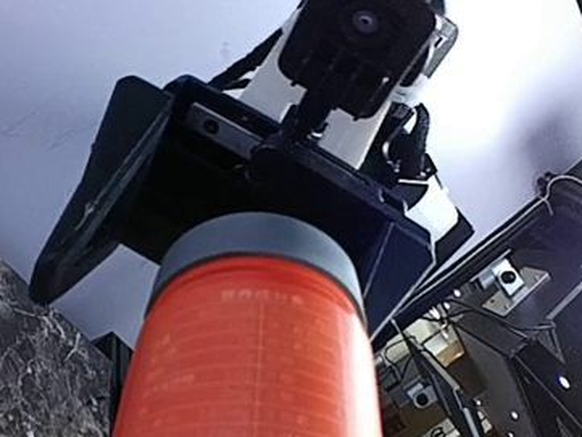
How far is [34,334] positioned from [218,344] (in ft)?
1.93

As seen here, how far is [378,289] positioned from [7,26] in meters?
0.65

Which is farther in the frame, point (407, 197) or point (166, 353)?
point (407, 197)

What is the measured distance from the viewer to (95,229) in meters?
0.15

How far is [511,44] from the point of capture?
797mm

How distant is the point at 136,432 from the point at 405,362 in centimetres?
94.5

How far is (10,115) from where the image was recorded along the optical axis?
0.66 meters

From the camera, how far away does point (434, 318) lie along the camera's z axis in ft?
3.11

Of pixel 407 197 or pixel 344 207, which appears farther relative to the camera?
pixel 407 197

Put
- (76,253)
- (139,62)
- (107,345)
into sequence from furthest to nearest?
(107,345)
(139,62)
(76,253)

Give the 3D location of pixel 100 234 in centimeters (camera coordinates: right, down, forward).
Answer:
(-5.7, 0.4, 15.9)

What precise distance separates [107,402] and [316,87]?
23.33 inches

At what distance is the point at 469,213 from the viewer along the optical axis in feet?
2.95

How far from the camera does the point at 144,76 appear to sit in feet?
2.27

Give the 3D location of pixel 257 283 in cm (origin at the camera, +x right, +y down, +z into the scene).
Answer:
(-0.6, 1.2, 10.2)

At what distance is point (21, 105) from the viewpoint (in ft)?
2.15

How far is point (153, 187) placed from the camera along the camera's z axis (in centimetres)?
20.4

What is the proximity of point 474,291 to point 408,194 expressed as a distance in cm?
71.4

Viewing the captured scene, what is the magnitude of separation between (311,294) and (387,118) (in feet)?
0.65

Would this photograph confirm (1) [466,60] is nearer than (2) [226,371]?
No

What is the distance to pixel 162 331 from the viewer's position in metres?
0.10

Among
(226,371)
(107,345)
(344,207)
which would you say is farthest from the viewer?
(107,345)

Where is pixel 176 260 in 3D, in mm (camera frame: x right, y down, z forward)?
(-25, 9, 117)
